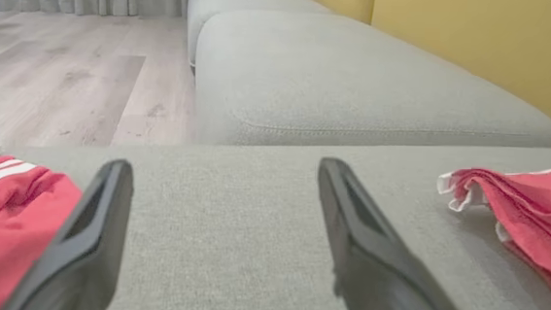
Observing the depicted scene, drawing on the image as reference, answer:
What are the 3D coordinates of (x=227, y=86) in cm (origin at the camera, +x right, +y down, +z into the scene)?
(-8.4, -12.2, 83.0)

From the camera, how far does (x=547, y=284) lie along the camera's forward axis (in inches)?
12.30

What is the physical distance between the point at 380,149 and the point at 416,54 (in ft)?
2.147

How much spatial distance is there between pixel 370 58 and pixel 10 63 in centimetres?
179.9

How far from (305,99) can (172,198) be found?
1.340ft

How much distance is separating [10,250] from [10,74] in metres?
1.966

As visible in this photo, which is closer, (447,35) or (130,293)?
(130,293)

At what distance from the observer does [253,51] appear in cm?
100.4

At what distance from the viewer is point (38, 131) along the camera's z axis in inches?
55.06

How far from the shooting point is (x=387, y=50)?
1094 mm

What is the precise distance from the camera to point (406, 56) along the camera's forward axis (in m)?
1.051

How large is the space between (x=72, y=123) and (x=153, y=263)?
52.46 inches

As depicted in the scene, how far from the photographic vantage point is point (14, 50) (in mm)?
2272

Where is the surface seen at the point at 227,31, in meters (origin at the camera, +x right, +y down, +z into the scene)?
(-0.126, -0.328, 1.244)

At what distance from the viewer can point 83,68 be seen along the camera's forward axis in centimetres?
206.5

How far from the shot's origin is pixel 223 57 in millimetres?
1015

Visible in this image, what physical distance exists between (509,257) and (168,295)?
22.9cm

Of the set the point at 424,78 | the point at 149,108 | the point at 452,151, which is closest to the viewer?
the point at 452,151

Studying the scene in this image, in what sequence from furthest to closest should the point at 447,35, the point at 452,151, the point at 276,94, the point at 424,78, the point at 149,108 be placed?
1. the point at 149,108
2. the point at 447,35
3. the point at 424,78
4. the point at 276,94
5. the point at 452,151

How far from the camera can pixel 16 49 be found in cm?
231.3

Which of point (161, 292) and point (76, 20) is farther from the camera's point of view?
point (76, 20)

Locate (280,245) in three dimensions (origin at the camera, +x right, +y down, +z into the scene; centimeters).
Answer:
(0.3, 6.0, 32.4)

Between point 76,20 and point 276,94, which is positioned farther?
point 76,20
